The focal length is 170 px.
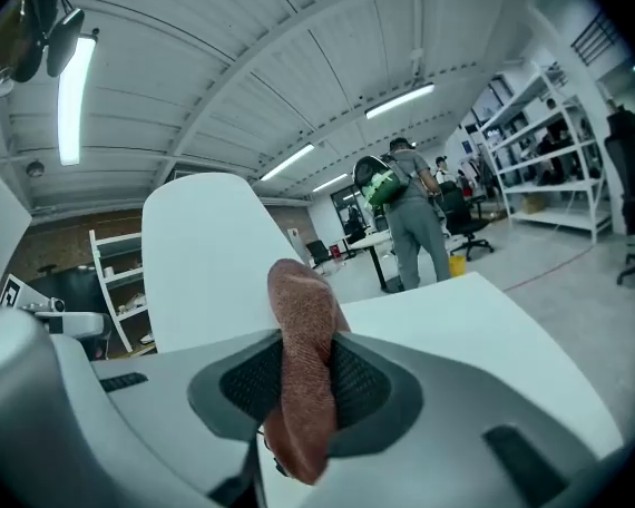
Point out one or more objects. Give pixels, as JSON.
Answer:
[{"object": "cloth", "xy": [303, 374]}, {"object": "shade", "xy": [206, 263]}]

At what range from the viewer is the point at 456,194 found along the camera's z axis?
2092 millimetres

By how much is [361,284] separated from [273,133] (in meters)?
3.087

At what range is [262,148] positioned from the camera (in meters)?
2.769

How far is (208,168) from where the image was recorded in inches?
100.09

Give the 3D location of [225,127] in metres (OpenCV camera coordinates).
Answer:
(-1.299, -1.819, 1.844)

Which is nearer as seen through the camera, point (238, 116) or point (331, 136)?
point (238, 116)

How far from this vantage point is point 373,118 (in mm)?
2846

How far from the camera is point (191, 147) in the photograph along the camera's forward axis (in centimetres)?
186.9

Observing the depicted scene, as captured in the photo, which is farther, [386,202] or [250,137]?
[250,137]

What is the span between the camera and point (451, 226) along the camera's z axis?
2174mm

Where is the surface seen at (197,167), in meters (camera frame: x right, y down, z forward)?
(-2.112, -1.532, 2.350)

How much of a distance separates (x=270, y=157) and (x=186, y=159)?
1740 millimetres

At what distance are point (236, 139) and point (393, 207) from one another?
2.605 meters

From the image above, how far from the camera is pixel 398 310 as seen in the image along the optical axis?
448mm

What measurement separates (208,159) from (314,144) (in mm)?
1991

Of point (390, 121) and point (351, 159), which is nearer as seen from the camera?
point (390, 121)

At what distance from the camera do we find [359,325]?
45.6 centimetres
